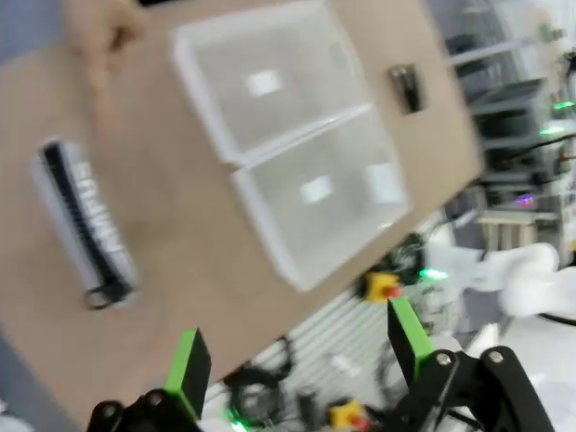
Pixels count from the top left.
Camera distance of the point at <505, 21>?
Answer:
approx. 242.5 centimetres
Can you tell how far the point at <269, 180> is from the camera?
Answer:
approx. 58.2 centimetres
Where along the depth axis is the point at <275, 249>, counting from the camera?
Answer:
approx. 56.2 centimetres
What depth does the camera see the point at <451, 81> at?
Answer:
approx. 92.1 centimetres
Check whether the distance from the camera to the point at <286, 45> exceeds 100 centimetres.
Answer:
no
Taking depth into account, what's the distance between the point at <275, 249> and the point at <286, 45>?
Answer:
approx. 39.0 centimetres
